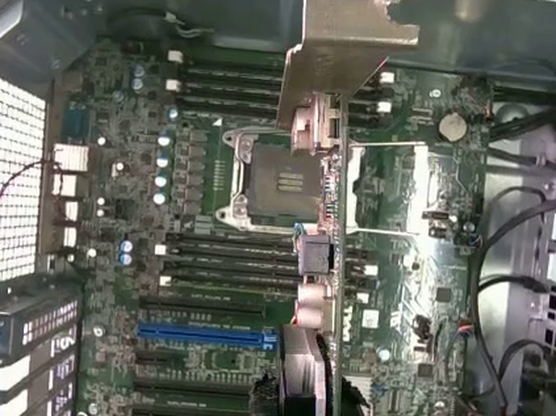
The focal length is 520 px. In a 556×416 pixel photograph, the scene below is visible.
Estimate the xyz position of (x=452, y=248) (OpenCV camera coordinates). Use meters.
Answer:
(0.129, 0.030, 0.380)

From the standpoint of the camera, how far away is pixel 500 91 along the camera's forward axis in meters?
0.390

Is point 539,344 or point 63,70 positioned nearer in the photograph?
point 63,70

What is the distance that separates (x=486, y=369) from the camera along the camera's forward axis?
0.382m

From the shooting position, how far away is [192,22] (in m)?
0.342

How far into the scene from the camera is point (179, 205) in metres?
0.375

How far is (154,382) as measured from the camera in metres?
0.373

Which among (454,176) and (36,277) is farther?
(454,176)

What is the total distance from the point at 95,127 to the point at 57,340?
0.493 feet

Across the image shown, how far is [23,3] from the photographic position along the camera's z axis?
0.242 meters

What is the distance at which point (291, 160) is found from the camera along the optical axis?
37.6 centimetres

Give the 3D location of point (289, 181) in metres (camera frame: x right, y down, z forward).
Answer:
(0.009, -0.019, 0.375)

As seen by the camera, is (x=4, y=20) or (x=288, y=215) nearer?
(x=4, y=20)

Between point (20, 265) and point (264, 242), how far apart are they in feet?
0.527

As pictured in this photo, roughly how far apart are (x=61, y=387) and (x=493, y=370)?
0.992 feet

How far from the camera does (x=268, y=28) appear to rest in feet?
1.109

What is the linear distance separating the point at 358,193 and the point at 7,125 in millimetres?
227

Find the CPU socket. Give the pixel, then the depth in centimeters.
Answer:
[262, 176], 37.5 centimeters
